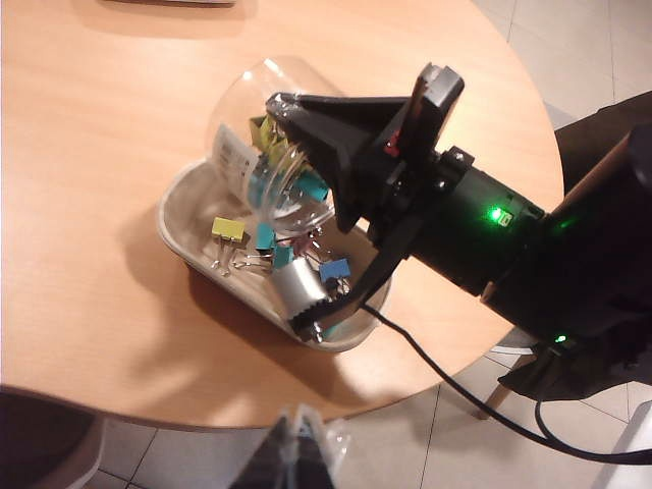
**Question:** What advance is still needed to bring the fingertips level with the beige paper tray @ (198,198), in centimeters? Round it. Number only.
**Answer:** 28

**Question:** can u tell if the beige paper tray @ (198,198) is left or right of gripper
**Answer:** left

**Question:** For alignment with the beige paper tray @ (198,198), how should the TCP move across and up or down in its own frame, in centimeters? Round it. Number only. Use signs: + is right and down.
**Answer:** [-10, 7]

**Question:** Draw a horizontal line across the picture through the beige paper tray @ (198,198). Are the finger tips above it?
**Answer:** no

